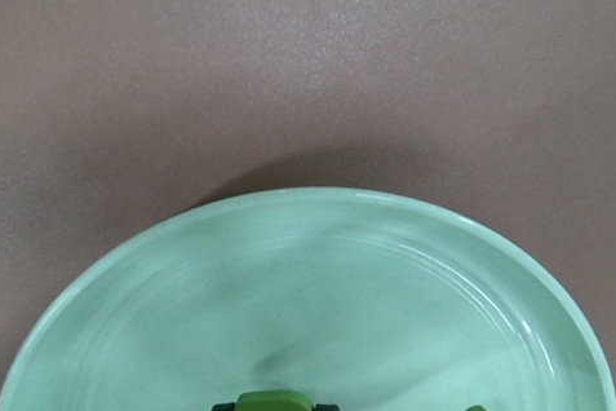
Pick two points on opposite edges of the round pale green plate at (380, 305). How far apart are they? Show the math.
Actual span: about 17.3 cm
Edge pixels: (24, 343), (611, 381)
Span in the image = sqrt((611 - 24)^2 + (381 - 343)^2) = 588 px
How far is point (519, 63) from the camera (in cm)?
15.0
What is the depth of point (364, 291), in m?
0.164
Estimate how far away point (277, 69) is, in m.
0.147
